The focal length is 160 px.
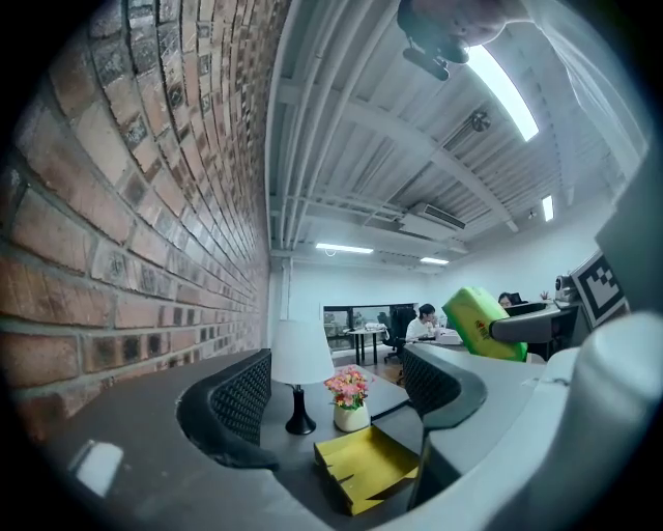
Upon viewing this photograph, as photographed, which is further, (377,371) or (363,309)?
(363,309)

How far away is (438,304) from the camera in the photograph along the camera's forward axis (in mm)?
4262

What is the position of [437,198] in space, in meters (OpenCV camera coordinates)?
(1.742, -1.155, 2.205)

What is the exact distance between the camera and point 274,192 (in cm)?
224.2

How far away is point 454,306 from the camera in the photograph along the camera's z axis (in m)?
0.18

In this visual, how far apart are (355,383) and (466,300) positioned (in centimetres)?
38.7

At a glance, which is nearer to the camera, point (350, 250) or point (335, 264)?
point (350, 250)

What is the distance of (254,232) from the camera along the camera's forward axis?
126.3 centimetres

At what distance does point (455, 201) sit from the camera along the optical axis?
7.247ft

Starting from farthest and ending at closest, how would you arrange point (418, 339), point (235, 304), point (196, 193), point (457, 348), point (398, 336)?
point (398, 336)
point (418, 339)
point (457, 348)
point (235, 304)
point (196, 193)

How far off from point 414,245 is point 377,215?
5.765 feet

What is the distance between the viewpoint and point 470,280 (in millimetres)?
3471

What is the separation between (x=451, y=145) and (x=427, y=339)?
2.30 meters

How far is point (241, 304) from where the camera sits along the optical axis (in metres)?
0.99

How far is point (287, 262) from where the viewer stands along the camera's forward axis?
3573 millimetres

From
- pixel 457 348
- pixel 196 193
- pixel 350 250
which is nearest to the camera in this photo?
pixel 196 193

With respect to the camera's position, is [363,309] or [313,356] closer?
[313,356]

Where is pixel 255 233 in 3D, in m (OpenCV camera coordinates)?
(-0.709, -0.307, 1.317)

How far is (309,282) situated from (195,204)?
348.4 cm

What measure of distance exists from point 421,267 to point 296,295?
3.60 meters

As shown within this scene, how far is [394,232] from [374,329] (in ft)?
6.57

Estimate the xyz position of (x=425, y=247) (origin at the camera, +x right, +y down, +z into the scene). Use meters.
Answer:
(2.346, -0.518, 3.642)

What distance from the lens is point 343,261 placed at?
3657mm
